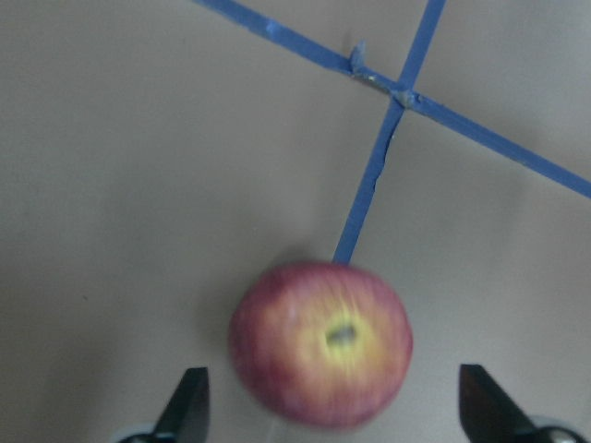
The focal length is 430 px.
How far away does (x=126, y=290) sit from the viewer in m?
0.204

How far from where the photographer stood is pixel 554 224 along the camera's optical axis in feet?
0.905

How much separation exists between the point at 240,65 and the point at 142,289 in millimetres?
119

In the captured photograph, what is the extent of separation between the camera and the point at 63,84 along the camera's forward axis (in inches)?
7.43

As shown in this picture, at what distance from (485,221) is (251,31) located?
0.172 meters

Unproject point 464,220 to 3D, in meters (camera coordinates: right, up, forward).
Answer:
(0.099, 0.002, 0.255)

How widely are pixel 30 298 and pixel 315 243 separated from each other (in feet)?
0.449

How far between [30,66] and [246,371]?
0.167 metres

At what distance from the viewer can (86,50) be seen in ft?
0.623

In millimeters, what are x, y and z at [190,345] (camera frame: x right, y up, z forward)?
(-54, -61, 215)

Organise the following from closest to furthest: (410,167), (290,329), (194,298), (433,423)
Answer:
(290,329) < (194,298) < (410,167) < (433,423)

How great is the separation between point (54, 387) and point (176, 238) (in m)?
0.088

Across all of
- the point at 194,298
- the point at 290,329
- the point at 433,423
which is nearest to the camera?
the point at 290,329

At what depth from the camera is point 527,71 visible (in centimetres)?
26.0

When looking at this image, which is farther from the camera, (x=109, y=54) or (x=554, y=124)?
(x=554, y=124)

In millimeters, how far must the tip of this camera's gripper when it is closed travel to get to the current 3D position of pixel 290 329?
37

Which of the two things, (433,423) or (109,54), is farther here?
(433,423)

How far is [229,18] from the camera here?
0.206 meters

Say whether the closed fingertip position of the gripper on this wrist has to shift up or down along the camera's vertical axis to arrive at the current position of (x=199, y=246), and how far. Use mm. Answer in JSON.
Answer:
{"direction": "up", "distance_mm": 46}

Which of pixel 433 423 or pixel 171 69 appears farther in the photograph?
pixel 433 423

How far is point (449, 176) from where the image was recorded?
249mm

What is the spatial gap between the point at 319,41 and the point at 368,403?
18.1cm

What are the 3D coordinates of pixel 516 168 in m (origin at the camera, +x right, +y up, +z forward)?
(0.134, 0.034, 0.263)

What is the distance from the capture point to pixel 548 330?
0.282 metres

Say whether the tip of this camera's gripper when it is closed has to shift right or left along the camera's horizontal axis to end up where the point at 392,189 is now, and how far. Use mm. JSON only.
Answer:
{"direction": "right", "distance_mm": 41}

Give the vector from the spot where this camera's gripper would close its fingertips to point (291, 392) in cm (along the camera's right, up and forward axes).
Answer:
(-1.5, -1.9, 3.3)

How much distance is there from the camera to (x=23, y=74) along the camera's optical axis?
0.184 m
